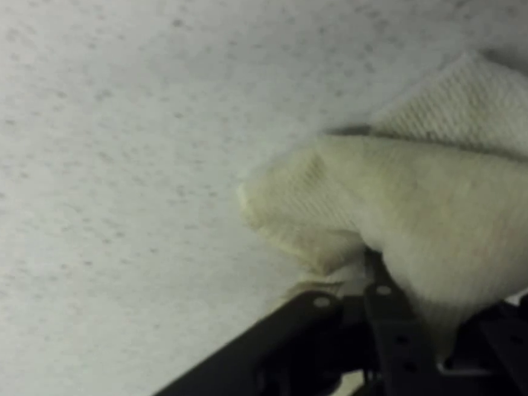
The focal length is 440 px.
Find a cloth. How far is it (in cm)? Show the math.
Pixel: (466, 188)
Edge pixels: (380, 112), (509, 294)
Size in pixels = √((509 − 380)² + (294 − 112)²) = 223 px
True size ≈ 6.8 cm
Depth = focal length × true size ÷ size in pixels = 440 × 6.8 ÷ 223 = 13.4 cm
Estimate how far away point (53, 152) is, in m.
0.15
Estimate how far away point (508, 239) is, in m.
0.13
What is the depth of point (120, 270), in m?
0.18
